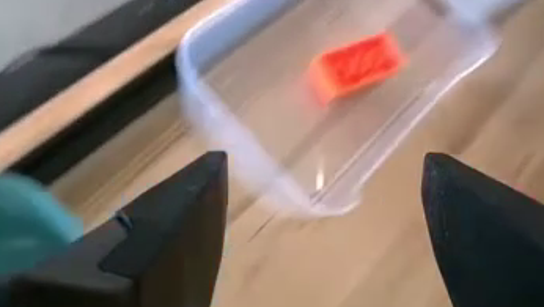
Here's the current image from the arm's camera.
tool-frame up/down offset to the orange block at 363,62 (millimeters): down: 58
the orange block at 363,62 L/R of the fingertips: right
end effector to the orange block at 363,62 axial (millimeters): 277
